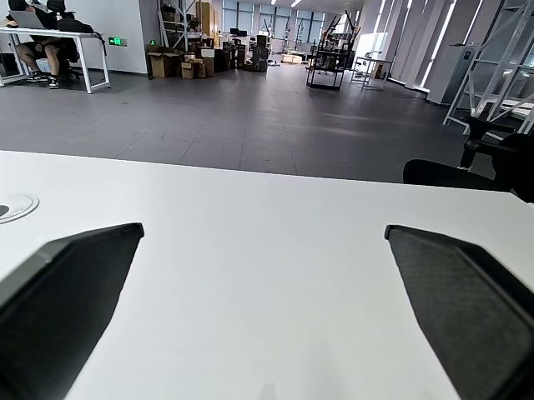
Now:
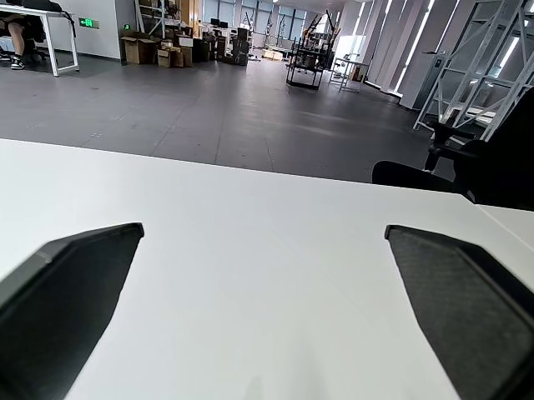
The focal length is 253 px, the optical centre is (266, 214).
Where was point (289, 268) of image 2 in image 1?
[337, 274]
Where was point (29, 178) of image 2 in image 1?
[83, 191]
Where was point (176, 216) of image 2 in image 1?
[220, 223]
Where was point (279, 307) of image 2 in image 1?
[331, 315]
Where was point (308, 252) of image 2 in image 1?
[353, 257]
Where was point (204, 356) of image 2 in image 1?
[263, 363]
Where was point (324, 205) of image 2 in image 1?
[364, 208]
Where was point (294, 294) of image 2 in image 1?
[346, 301]
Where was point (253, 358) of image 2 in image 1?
[312, 367]
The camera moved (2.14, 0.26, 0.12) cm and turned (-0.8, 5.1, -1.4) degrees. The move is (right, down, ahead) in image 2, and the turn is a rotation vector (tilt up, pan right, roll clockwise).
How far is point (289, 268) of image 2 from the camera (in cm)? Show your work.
Match in image 1: (337, 274)
Lens distortion: small
With the camera's turn undone = (337, 274) rotated by (0.8, -5.1, 1.4) degrees = (312, 271)
Shift in x = 312 - 289 = 23 px
Pixels from centre = 312 - 266 = 46 px
Depth = (focal length * move right - pixels from centre * move ahead) / shift = (253 * 2.14 - 46 * 0.12) / 23 = (541.42 - 5.52) / 23 = 535.9 / 23 = 23.3 cm
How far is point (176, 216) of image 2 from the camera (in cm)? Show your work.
Match in image 1: (220, 223)
Lens distortion: small
With the camera's turn undone = (220, 223) rotated by (0.8, -5.1, 1.4) degrees = (196, 218)
Shift in x = 196 - 176 = 20 px
Pixels from centre = 196 - 266 = -70 px
Depth = (focal length * move right - pixels from centre * move ahead) / shift = (253 * 2.14 - (-70) * 0.12) / 20 = (541.42 - (-8.4)) / 20 = 549.82 / 20 = 27.5 cm
